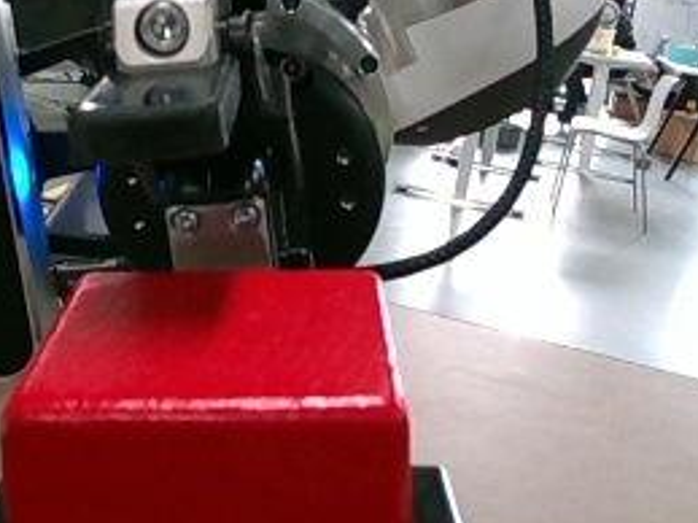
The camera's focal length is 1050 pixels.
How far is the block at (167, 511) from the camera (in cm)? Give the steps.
Actual span ~ 4.9 cm
Edge pixels: (4, 514), (411, 509)
Span in pixels = sqrt((411 - 4)**2 + (514 - 509)**2) = 407 px
Distance from the camera = focal length * actual span / span in pixels = 1050 * 4.9 / 407 = 12.6 cm
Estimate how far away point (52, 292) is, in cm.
32.1
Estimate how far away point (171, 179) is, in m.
0.199
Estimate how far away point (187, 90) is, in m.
0.158
